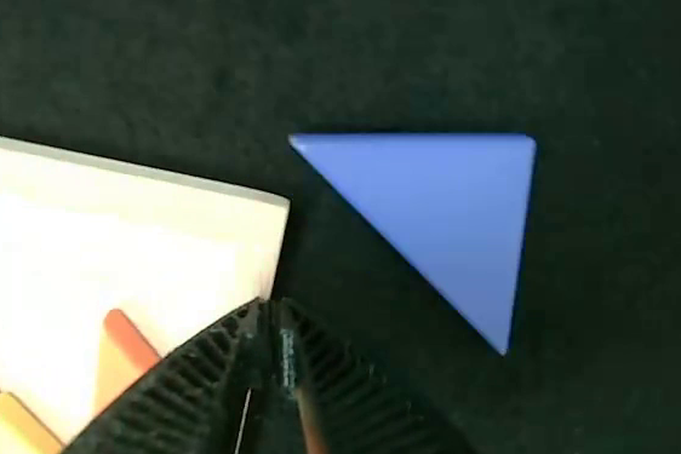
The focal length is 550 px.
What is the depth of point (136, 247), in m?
0.127
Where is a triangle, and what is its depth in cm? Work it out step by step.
Location: (442, 196)
Edges: (395, 248), (508, 135)
Span in pixels = √((508 − 395)² + (248 − 135)²) = 160 px
Real span ≈ 3.3 cm
Distance from the camera = focal length × real span / span in pixels = 550 × 3.3 / 160 = 11.3 cm
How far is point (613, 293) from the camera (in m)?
0.130
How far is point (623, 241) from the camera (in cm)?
12.6
